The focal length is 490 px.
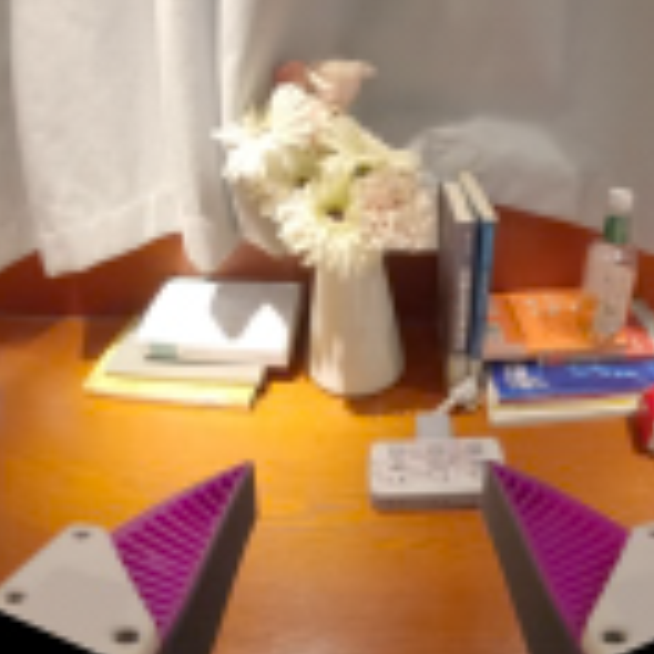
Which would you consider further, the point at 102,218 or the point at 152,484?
the point at 102,218

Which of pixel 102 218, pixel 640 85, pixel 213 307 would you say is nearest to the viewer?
pixel 640 85

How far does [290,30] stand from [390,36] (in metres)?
0.142

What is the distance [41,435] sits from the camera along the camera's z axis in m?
0.609

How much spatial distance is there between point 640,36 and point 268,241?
549 millimetres

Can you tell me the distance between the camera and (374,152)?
1.543 feet

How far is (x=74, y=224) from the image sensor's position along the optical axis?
1.999 ft

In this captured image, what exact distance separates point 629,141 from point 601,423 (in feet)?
1.227

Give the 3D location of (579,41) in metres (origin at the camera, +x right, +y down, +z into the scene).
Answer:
(0.332, -0.374, 0.496)

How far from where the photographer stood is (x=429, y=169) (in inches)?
23.88

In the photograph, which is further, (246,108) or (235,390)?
(235,390)

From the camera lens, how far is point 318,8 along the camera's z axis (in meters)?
0.502

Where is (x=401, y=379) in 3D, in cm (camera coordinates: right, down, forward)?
(10.1, 7.2, 65.3)

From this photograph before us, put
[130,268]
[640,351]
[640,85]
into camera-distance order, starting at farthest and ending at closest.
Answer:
[130,268]
[640,351]
[640,85]

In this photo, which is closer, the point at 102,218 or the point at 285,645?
the point at 285,645

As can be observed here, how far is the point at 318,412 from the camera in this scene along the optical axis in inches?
24.31

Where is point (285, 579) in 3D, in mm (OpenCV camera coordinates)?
(-44, 246, 424)

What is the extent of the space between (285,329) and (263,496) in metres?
0.240

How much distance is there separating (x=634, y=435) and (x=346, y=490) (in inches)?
14.03

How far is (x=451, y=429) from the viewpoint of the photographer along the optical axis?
22.26 inches

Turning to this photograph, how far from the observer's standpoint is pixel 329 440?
574mm

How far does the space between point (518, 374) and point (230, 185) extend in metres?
0.430

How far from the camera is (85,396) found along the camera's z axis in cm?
68.0
